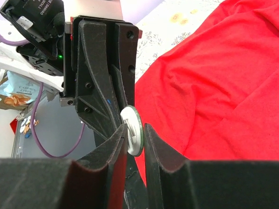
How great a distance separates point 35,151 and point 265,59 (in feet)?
2.38

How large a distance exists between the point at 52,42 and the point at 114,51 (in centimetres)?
13.6

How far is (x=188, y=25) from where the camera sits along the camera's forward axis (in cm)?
49.3

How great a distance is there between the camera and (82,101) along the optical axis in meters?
0.20

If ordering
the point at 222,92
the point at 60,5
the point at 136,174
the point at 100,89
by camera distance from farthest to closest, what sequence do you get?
the point at 136,174, the point at 222,92, the point at 60,5, the point at 100,89

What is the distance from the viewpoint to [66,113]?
64.1 centimetres

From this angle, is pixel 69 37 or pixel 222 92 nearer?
pixel 69 37

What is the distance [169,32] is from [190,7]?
0.304 ft

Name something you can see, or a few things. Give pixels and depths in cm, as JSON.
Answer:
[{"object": "clothing", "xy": [221, 83], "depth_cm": 35.8}]

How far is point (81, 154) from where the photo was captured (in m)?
0.51

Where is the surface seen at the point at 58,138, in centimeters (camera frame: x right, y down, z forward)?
(-26.7, 11.0, 60.4)

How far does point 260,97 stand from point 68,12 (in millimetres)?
312

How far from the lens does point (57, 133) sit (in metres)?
0.62

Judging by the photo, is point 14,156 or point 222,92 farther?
point 14,156

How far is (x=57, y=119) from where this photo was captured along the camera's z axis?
2.174 feet

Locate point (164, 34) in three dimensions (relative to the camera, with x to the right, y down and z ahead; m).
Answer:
(0.073, -0.202, 0.531)

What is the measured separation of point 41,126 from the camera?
0.70 m

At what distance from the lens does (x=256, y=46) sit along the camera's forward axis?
0.35 meters
